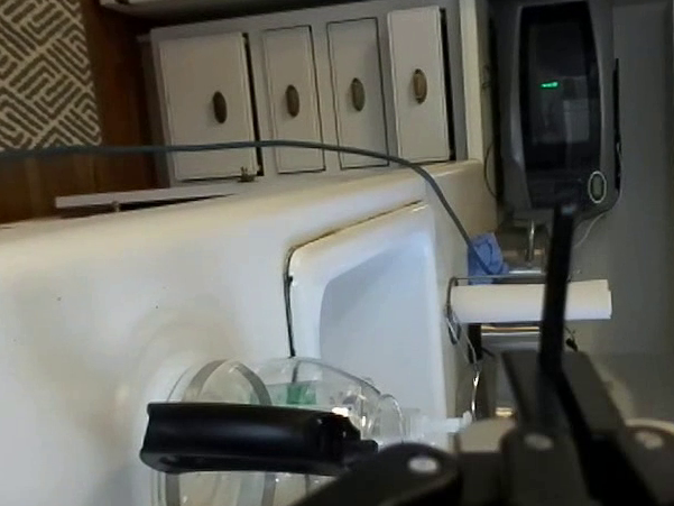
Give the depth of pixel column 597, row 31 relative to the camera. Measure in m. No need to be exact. 2.1 metres
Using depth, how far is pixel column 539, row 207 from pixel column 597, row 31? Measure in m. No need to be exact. 0.5 metres
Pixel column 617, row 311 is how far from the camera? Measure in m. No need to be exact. 2.3 metres
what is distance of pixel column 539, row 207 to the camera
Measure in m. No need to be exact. 2.2 metres
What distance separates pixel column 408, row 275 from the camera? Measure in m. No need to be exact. 1.2 metres
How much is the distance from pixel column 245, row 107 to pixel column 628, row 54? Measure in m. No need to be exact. 1.0 metres
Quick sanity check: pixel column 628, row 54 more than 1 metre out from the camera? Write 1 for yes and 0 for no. 1
